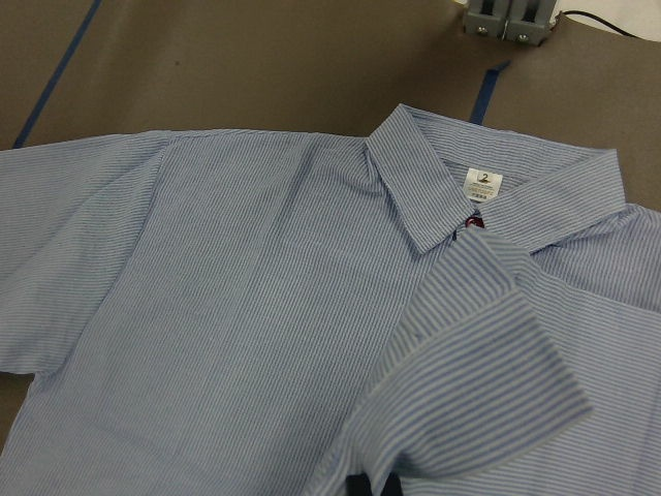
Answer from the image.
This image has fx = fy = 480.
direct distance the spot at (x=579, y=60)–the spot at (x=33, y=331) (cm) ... 48.9
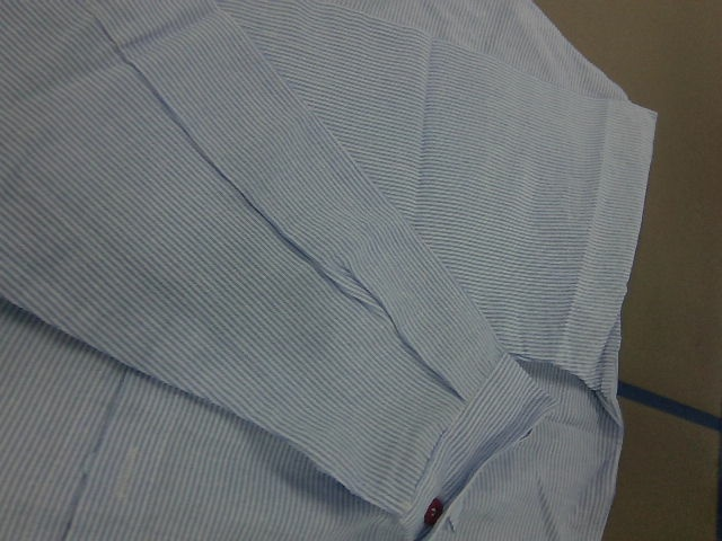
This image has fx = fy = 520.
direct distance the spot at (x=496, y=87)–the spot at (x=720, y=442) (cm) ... 29.1
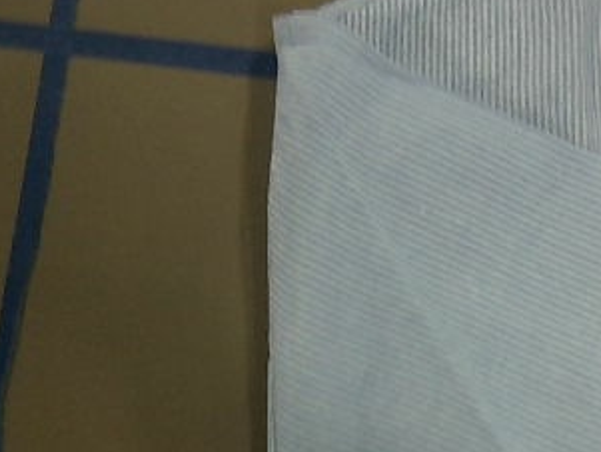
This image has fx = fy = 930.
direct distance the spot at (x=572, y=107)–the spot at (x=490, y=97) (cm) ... 2.8
